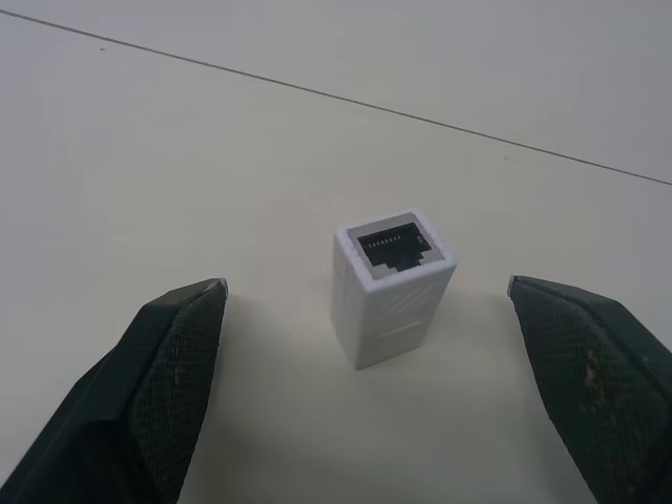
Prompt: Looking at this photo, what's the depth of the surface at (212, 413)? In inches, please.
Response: The surface at (212, 413) sits about 4 inches away.

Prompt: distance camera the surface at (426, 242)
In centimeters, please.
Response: I'd say 9 centimeters.

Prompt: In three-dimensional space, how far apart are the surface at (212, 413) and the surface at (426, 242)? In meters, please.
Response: It comes to 0.06 meters.

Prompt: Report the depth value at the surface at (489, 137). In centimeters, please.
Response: The surface at (489, 137) sits about 16 centimeters away.

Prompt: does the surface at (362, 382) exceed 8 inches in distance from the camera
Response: no

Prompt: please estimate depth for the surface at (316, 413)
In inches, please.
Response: Around 4 inches.

